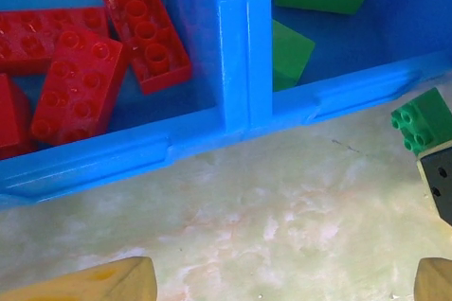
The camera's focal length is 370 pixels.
Prompt: The green brick at (426, 123) left or right of gripper?
Response: right

Prompt: As seen in the picture, which way should the gripper move horizontally to close the gap between itself and the blue tray at (407, 38)?
Response: right

Prompt: Toward the blue tray at (407, 38), does the green brick at (426, 123) need to move up or down in the image?
Response: up

